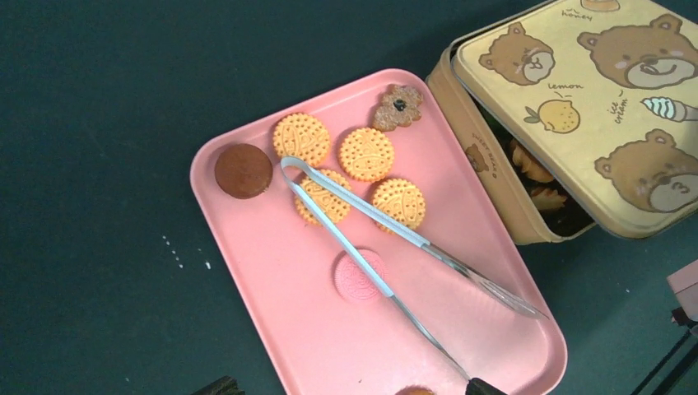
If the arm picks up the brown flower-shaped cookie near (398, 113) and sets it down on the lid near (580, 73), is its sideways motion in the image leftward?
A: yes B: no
B

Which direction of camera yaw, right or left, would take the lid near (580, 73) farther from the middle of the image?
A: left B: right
A

